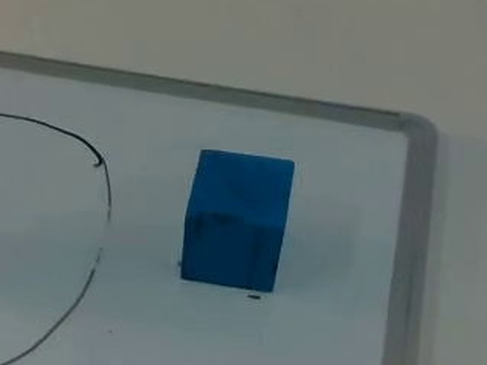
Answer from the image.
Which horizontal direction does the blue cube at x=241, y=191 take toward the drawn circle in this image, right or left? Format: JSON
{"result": "left"}
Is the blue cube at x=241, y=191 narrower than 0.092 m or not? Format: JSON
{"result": true}
